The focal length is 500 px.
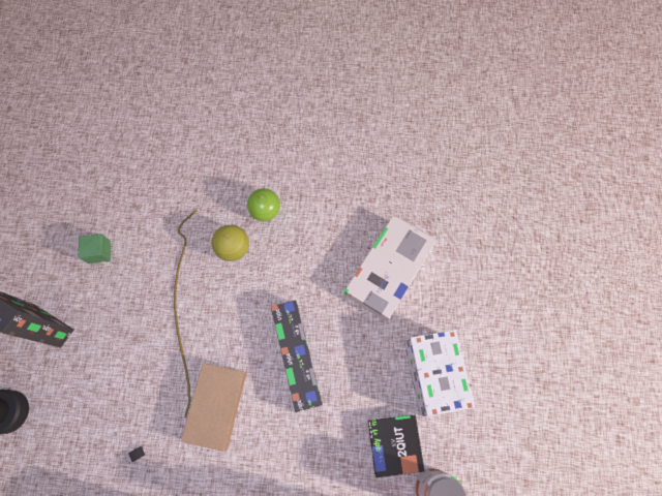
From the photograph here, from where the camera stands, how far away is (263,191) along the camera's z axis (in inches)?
36.57

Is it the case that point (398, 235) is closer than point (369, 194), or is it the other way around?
point (398, 235)

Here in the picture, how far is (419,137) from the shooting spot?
1.029 metres

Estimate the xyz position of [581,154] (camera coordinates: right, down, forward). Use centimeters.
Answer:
(50.9, -19.0, 102.0)

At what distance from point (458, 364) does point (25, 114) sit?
38.82 inches

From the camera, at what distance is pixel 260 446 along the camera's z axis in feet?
2.763

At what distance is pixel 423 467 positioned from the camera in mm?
808

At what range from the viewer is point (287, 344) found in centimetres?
85.8

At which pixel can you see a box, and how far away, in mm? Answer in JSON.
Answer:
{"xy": [214, 407], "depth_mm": 830}

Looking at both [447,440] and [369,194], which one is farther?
[369,194]

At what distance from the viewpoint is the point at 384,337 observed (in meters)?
0.901

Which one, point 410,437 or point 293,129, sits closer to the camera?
point 410,437

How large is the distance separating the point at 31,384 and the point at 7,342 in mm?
92

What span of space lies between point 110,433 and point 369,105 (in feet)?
2.584

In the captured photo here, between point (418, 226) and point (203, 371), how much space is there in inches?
18.62

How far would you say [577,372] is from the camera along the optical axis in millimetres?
884

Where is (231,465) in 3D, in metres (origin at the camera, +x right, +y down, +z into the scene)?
(-0.165, 0.361, 0.833)

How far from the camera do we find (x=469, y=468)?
0.834 meters
